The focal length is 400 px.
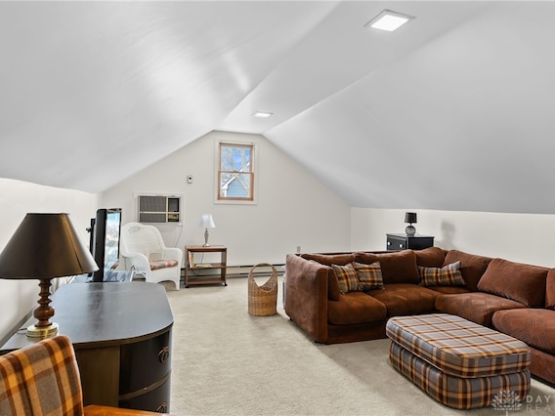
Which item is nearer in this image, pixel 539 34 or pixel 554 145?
pixel 539 34

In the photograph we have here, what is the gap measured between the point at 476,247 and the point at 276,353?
3091 mm

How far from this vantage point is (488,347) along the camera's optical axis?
2.81 m

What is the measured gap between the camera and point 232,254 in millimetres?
7381

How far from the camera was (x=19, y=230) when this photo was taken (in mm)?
1552

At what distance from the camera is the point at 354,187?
6.94 metres

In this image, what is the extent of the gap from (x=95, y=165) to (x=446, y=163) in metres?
3.64

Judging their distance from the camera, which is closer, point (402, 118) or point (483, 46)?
point (483, 46)

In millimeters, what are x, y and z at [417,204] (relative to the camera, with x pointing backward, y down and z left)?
(-5987, -52, -2127)

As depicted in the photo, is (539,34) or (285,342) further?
(285,342)

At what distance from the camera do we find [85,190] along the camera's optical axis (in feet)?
14.7

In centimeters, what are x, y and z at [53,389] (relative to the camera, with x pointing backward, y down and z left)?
(-125, 56, 69)

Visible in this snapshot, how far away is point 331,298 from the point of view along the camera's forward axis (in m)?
4.01

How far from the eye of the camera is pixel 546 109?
119 inches

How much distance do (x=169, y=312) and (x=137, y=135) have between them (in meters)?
1.71

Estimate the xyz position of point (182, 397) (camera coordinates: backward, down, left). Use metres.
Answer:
(-2.84, 1.34, 0.67)

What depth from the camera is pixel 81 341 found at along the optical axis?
5.23ft

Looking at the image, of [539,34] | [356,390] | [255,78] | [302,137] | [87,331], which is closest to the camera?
[87,331]

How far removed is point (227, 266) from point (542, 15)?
5.95 m

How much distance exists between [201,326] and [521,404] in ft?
10.0

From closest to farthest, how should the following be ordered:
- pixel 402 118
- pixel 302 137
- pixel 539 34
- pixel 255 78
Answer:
pixel 539 34 → pixel 255 78 → pixel 402 118 → pixel 302 137

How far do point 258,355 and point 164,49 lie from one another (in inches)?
111

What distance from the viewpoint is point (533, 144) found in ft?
11.2
